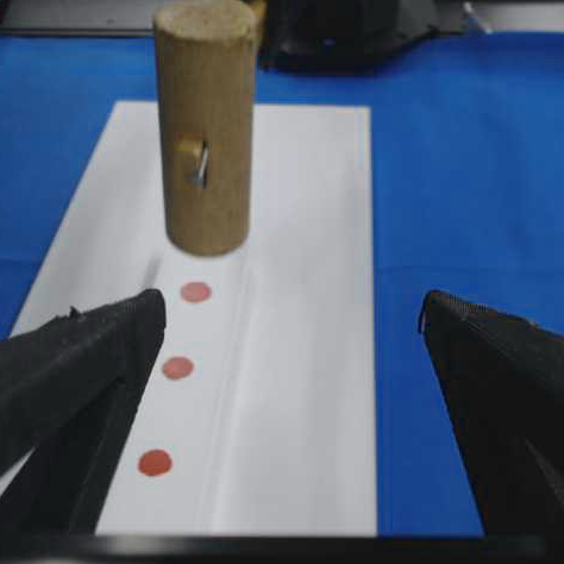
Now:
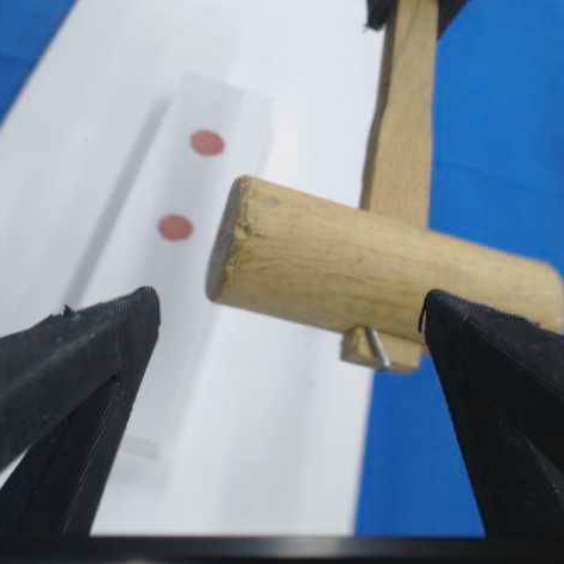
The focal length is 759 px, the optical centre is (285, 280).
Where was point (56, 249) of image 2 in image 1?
hidden
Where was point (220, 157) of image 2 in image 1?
[208, 301]
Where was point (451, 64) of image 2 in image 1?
[403, 185]
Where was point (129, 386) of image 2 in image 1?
on the gripper
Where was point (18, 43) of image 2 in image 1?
[24, 245]
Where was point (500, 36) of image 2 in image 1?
[443, 152]
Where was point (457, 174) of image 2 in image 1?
[426, 275]
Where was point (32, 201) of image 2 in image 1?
hidden
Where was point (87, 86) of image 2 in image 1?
[87, 268]
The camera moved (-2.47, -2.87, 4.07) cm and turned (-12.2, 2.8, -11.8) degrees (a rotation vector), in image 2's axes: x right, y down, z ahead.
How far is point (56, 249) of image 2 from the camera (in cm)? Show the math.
Match in image 1: hidden, so can't triangulate
Depth by eye ≈ 37.9 cm
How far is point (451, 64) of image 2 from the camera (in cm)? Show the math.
Match in image 1: (403, 185)
Lens distortion: small
With the camera's turn undone = (403, 185) rotated by (12.2, -2.8, 11.8) degrees = (405, 40)
Parallax in x = 405 − 451 = -46 px
Pixels from centre = 405 − 285 = 120 px
Depth = (focal length × move right − pixels from centre × move ahead) / parallax = (759 × (-2.47) − 120 × 4.07) / (-46) = (-1874.73 − 488.4) / (-46) = -2363.13 / (-46) = 51.4 cm
